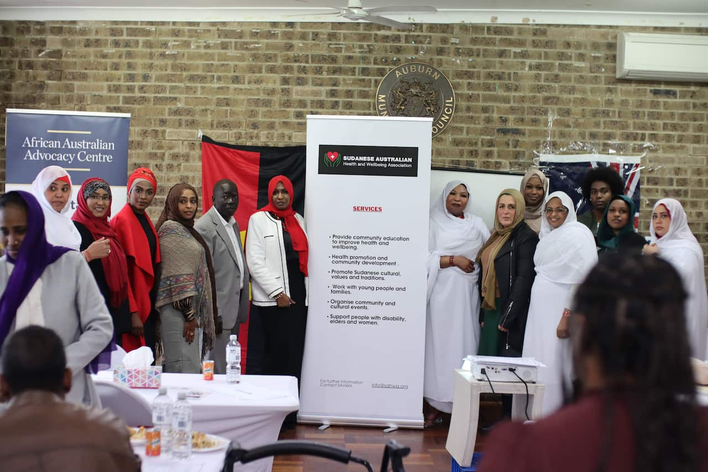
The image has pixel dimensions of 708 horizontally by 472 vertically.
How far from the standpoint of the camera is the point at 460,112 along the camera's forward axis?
572 cm

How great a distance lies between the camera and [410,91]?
5.70 meters

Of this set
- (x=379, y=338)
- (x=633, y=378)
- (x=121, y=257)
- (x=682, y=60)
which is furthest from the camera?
(x=682, y=60)

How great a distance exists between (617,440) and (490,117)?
5159 mm

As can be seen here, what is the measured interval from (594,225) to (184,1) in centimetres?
389

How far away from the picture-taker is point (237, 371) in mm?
2885

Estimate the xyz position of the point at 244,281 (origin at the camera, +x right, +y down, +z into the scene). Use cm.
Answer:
(-75, 32, 442)

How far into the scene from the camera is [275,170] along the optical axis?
5230mm

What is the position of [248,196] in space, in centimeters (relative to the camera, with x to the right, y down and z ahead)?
(-86, -32, 523)

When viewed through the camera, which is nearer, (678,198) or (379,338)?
(379,338)

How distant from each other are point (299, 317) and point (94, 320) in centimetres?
257

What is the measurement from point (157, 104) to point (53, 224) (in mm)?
2803

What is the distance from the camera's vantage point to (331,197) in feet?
15.0

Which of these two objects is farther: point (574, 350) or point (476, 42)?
point (476, 42)

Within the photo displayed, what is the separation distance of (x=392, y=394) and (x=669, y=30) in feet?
13.3

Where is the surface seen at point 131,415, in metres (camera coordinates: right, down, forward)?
(-0.76, 0.61, 2.19)

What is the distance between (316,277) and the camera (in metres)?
4.58

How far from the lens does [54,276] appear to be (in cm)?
201

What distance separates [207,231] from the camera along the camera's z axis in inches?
167

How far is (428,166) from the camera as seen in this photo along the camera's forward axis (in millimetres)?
4578

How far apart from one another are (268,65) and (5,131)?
227cm

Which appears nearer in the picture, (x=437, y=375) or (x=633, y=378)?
(x=633, y=378)

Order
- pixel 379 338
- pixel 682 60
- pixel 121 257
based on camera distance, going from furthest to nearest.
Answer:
1. pixel 682 60
2. pixel 379 338
3. pixel 121 257
